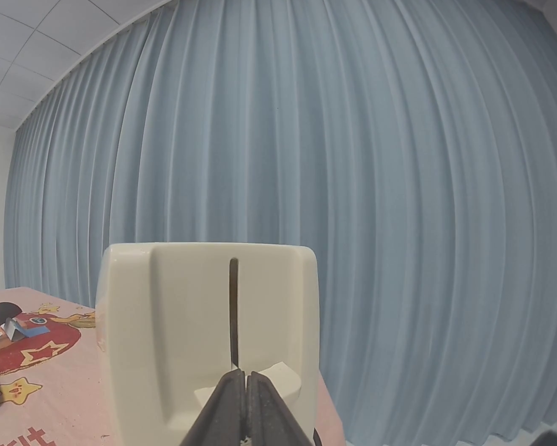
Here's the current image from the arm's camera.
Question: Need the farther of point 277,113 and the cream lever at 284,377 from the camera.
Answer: point 277,113

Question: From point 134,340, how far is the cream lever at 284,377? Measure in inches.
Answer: about 3.0 in

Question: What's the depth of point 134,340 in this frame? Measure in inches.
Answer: about 2.5 in

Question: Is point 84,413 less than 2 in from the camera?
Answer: no

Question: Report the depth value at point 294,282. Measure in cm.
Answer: about 12.0 cm

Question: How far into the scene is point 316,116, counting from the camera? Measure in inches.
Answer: about 35.4 in

